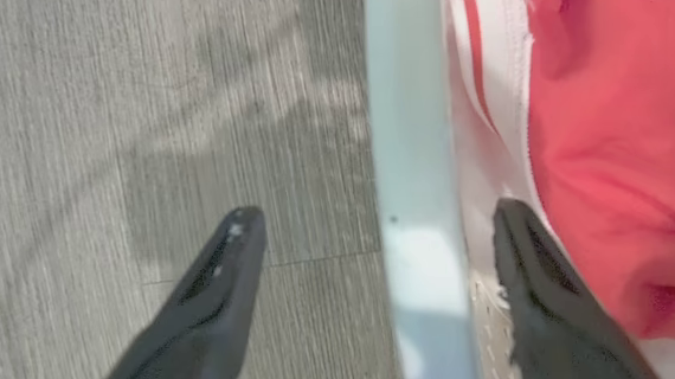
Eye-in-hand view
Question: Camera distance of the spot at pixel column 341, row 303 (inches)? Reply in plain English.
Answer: Relative to the camera, the spot at pixel column 341, row 303 sits at a depth of 10.1in.

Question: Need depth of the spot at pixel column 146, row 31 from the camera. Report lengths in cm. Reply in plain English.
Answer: The depth of the spot at pixel column 146, row 31 is 24.7cm.

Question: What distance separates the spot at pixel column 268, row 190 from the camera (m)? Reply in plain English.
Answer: From the viewpoint of this photo, the spot at pixel column 268, row 190 is 0.252m away.

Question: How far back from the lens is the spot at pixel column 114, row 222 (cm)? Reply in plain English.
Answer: Along the camera's viewing axis, the spot at pixel column 114, row 222 is 26.0cm out.

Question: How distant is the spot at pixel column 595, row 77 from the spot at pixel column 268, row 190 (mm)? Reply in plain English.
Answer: The distance separating the spot at pixel column 268, row 190 and the spot at pixel column 595, row 77 is roughly 140mm.

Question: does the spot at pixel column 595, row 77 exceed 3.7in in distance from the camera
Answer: Yes

